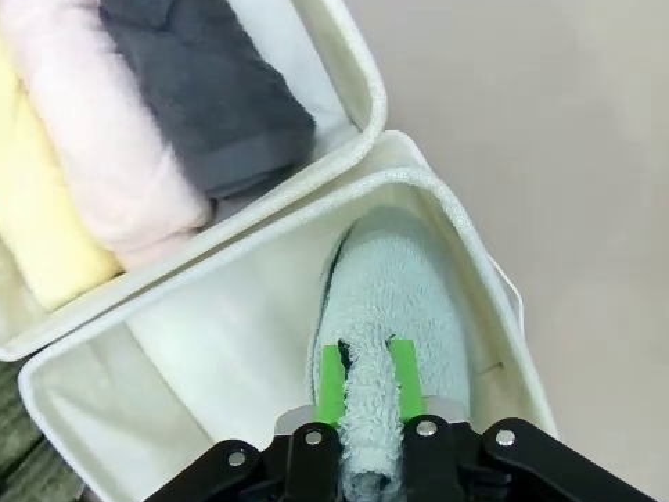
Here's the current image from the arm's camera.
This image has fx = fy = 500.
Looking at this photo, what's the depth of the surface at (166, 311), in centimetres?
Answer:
Approximately 38.6 centimeters
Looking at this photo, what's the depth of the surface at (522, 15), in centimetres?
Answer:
Approximately 31.6 centimeters
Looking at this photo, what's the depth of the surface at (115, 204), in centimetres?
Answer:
Approximately 28.2 centimeters
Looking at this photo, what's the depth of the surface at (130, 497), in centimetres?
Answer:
Approximately 30.7 centimeters
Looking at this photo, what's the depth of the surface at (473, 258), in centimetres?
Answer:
Approximately 22.5 centimeters
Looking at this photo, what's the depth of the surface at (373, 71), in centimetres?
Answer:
Approximately 20.0 centimeters
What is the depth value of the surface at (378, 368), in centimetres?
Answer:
Approximately 13.8 centimeters
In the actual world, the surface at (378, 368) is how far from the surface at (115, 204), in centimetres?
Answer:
Approximately 21.2 centimeters
